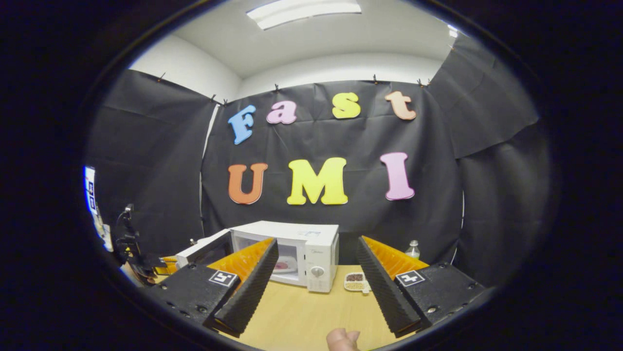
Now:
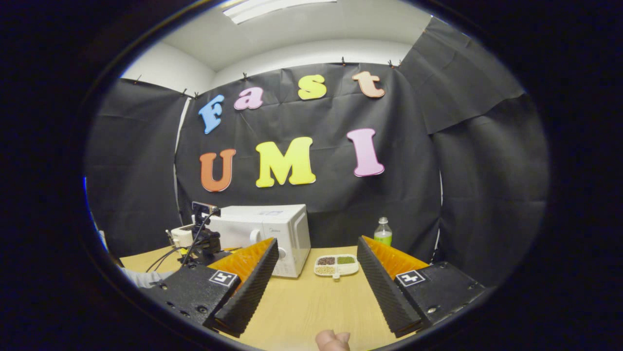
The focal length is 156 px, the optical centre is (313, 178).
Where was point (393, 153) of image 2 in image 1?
[423, 178]
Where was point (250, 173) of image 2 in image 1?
[281, 189]
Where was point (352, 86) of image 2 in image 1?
[385, 107]
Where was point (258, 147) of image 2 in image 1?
[291, 164]
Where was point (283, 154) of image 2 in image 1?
[316, 173]
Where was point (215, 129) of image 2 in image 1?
[246, 140]
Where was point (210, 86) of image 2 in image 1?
[239, 94]
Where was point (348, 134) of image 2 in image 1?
[381, 157]
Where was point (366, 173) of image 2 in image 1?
[397, 197]
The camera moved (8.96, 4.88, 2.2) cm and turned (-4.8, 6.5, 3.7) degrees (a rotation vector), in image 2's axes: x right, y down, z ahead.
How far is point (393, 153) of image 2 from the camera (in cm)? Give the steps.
Match in image 1: (423, 178)
Lens distortion: too large to triangulate
Depth by eye ≈ 77.0 cm
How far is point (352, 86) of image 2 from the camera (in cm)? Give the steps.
Match in image 1: (385, 107)
Lens distortion: too large to triangulate
Depth by eye ≈ 85.2 cm
